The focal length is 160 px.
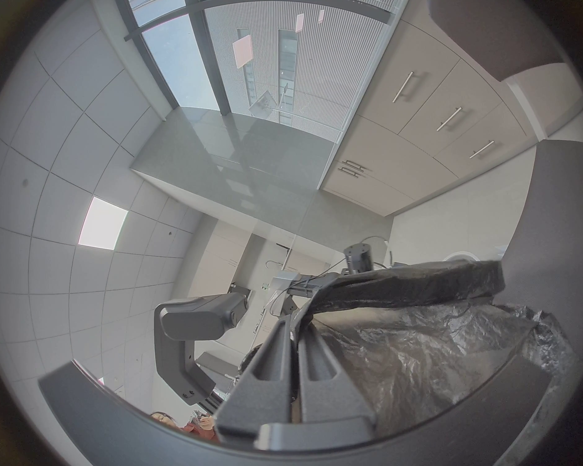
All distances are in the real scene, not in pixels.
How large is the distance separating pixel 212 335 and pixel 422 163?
104.1cm

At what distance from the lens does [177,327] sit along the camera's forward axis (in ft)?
0.493

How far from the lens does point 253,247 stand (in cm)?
306.7

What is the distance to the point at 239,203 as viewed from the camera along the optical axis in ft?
4.212

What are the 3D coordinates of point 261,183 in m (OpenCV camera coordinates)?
(-0.255, -0.425, 1.328)

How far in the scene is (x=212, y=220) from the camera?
3136 millimetres

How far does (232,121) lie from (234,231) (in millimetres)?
1871

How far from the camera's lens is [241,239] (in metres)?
2.839

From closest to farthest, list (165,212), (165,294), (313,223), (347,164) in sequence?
(347,164) → (313,223) → (165,212) → (165,294)

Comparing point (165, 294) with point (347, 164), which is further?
point (165, 294)

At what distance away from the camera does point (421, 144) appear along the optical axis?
565 millimetres

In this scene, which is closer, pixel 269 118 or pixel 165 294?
pixel 269 118

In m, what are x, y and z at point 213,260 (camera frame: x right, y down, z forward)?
(-1.431, 0.506, 2.745)

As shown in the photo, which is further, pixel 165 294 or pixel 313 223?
pixel 165 294

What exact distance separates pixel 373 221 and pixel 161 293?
3681 mm

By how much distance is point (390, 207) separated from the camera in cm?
117.6

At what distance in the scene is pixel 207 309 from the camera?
15.5 cm

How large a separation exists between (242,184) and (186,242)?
2.417 m

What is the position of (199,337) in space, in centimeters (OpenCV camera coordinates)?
(-10.7, 12.1, 15.0)

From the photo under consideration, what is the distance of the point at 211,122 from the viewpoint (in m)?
1.416

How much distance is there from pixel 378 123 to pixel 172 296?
408.8 cm

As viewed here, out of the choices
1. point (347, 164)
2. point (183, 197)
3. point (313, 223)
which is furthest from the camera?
point (183, 197)

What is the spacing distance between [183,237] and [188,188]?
1953mm
